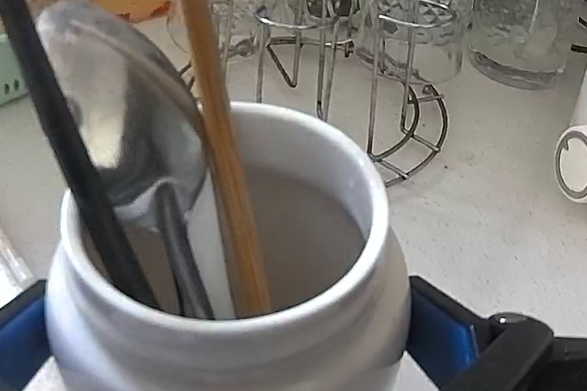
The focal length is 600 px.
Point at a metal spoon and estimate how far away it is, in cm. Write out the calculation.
Position in the image: (137, 120)
Edge pixels: (100, 174), (202, 131)
Size in the image = sqrt((202 - 100)^2 + (174 - 131)^2) = 111 px
Physical size ≈ 2.1 cm
Depth = focal length * physical size / size in the image = 600 * 2.1 / 111 = 11.4 cm
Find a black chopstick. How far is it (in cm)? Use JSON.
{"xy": [102, 225], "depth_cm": 10.1}
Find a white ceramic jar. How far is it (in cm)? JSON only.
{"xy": [299, 376], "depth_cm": 9.2}
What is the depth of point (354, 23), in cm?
36.2
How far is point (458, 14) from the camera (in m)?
0.315
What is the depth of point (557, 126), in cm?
34.0
